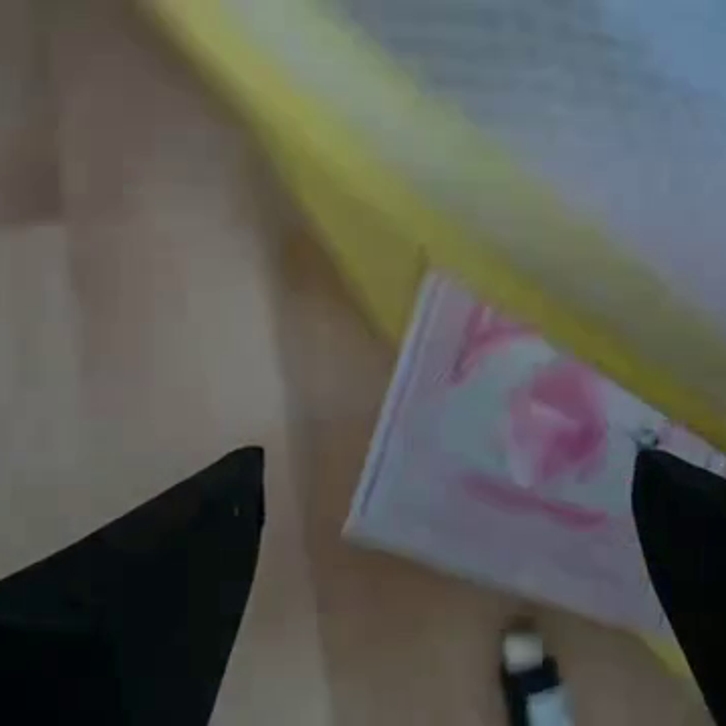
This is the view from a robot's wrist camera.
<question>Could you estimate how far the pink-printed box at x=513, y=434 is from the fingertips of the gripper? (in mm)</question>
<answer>34 mm</answer>
